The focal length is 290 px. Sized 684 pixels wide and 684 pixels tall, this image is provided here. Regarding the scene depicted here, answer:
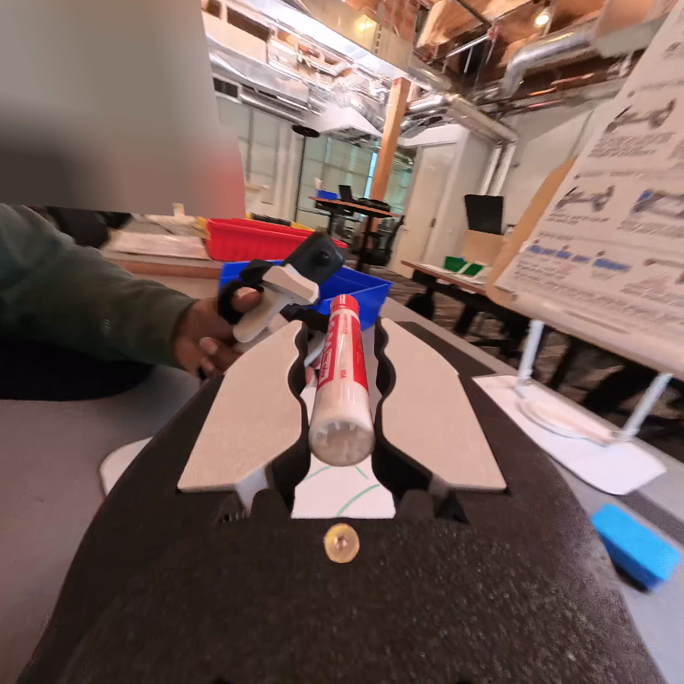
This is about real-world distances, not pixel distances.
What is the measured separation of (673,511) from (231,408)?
48.3 centimetres

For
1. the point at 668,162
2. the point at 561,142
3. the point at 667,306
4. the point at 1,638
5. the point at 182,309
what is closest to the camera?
the point at 1,638

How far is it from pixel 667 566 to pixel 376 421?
0.324 metres

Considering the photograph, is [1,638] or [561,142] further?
[561,142]

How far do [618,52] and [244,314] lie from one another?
13.425 feet

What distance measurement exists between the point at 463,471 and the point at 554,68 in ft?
17.295

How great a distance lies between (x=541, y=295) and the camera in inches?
15.62

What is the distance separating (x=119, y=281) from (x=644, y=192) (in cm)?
60.9

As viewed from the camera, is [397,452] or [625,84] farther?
[625,84]

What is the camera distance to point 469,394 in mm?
86

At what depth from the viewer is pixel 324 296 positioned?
0.732 m

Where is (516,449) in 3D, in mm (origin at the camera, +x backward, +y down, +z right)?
(-70, 26, 42)

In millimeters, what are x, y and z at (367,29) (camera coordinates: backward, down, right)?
(-3070, -3349, 273)

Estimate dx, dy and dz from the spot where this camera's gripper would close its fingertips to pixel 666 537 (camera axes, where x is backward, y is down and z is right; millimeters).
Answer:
(-132, 197, 312)

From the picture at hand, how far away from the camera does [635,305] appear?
0.320 metres

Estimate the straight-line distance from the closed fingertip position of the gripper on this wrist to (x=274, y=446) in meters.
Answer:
0.083

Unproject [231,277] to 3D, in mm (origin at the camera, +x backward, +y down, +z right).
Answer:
(-510, -114, -196)

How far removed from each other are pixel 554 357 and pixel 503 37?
4057 mm

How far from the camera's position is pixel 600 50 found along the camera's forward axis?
2454 millimetres

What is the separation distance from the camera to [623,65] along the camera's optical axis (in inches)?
108.90

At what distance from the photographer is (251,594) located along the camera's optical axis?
0.044 m

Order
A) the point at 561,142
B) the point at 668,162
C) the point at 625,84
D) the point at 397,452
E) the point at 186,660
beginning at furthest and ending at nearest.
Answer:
1. the point at 561,142
2. the point at 625,84
3. the point at 668,162
4. the point at 397,452
5. the point at 186,660

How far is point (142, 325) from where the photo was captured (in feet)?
0.890

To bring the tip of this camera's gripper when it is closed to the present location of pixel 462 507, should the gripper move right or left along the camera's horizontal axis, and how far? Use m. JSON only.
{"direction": "right", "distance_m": 0.025}

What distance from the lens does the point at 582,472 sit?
334 millimetres

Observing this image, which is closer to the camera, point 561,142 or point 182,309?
point 182,309

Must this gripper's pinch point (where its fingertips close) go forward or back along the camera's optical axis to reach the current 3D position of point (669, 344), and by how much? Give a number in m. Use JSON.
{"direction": "forward", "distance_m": 0.146}
